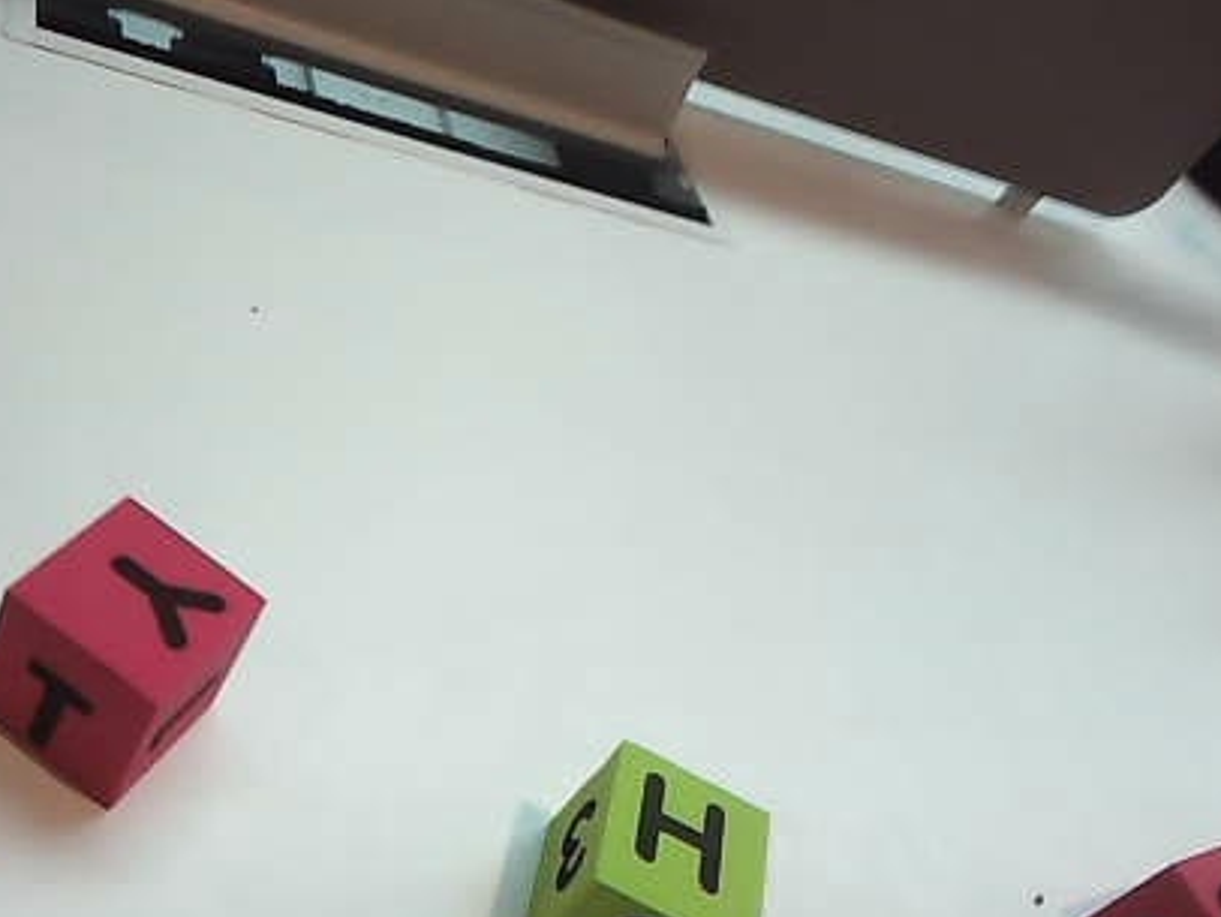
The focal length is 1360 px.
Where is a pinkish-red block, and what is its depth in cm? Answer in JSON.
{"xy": [118, 638], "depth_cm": 34.9}
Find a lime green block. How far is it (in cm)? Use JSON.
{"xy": [645, 909], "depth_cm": 36.6}
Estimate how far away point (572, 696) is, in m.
0.475
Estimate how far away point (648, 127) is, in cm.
82.5
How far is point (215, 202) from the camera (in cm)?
58.7
